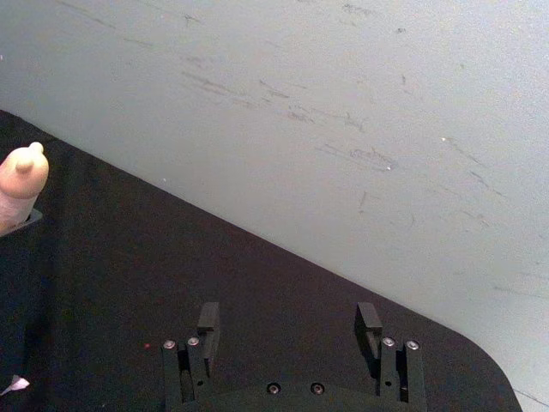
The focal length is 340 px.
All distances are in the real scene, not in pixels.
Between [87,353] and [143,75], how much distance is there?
1.078ft

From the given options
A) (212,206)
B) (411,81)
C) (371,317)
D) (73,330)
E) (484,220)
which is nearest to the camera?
(371,317)

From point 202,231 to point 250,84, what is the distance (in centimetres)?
18.4

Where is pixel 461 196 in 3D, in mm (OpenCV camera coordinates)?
(211, -10, 375)

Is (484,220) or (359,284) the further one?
(359,284)

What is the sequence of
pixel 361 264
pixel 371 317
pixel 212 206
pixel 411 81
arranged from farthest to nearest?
pixel 212 206, pixel 361 264, pixel 411 81, pixel 371 317

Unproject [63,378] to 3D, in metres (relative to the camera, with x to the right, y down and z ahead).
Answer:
(-0.141, 0.116, 0.225)

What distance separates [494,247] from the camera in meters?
0.385

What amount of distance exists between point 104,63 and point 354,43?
315 mm

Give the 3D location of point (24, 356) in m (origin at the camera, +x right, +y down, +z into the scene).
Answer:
(-0.168, 0.102, 0.227)

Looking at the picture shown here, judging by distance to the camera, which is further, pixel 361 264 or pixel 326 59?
pixel 361 264

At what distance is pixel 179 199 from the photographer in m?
0.458

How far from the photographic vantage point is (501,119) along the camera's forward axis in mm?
338

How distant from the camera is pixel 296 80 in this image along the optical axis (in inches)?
14.83

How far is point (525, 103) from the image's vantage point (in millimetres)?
327

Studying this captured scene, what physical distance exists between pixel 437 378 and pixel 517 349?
15.9cm

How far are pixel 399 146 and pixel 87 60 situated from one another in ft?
1.339

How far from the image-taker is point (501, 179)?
358mm

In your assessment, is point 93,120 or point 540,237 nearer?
point 540,237

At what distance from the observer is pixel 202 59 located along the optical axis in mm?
397

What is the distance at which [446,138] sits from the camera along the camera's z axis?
1.172 ft

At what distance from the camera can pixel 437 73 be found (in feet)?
1.109

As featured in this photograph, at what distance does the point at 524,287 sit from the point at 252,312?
1.059ft
